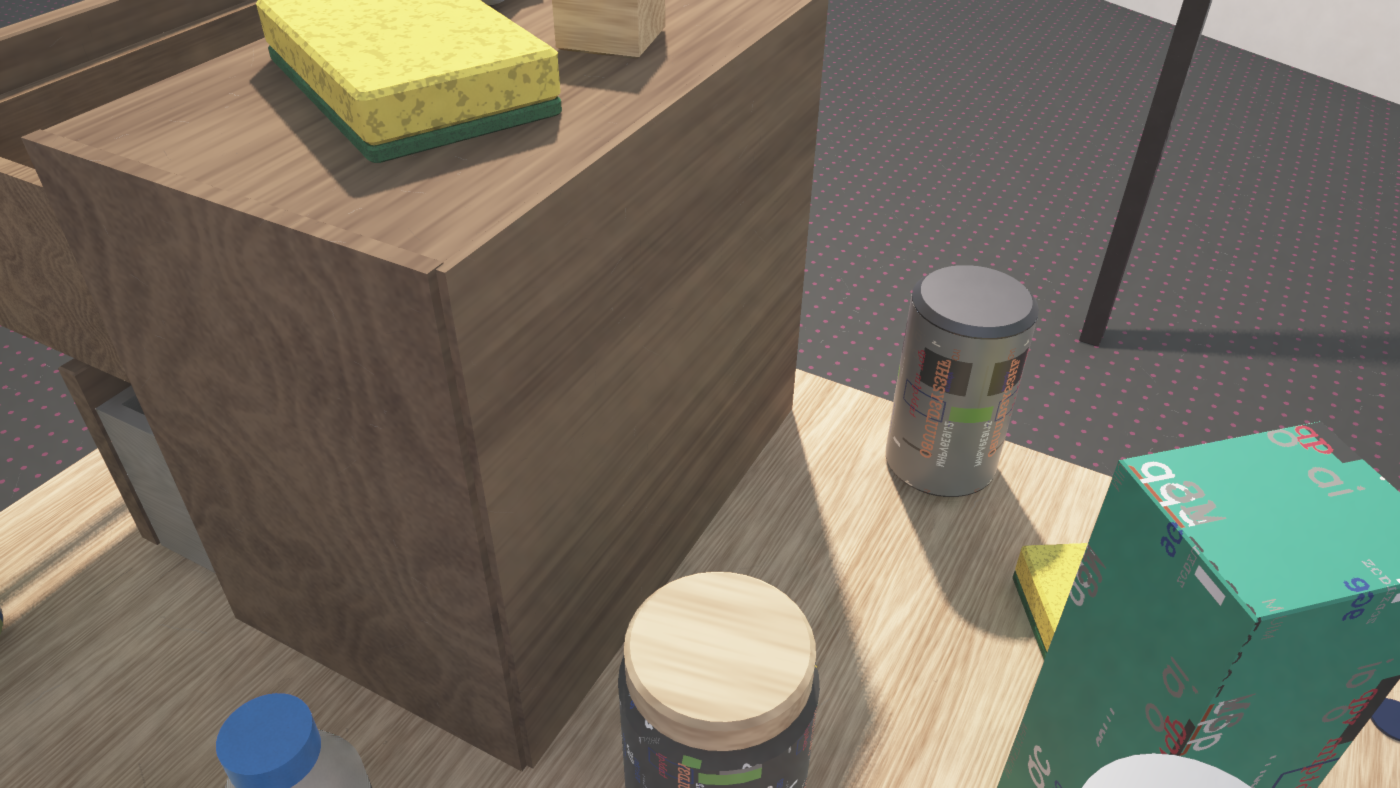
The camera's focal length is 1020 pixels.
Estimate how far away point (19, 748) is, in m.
0.46
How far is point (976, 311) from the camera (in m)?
0.53
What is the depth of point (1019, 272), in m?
2.19
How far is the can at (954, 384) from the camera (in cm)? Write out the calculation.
Real span ≈ 13.2 cm
Endpoints: (927, 493), (984, 267)
Span in the image = √((984 − 927)² + (493 − 267)²) = 233 px
Distance from the camera = focal length × real span ÷ span in the image = 1020 × 13.2 ÷ 233 = 57.8 cm
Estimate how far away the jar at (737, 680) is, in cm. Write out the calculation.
Real span ≈ 6.5 cm
Endpoints: (618, 680), (818, 680)
Span in the image = 818 − 618 = 200 px
Distance from the camera = focal length × real span ÷ span in the image = 1020 × 6.5 ÷ 200 = 33.1 cm
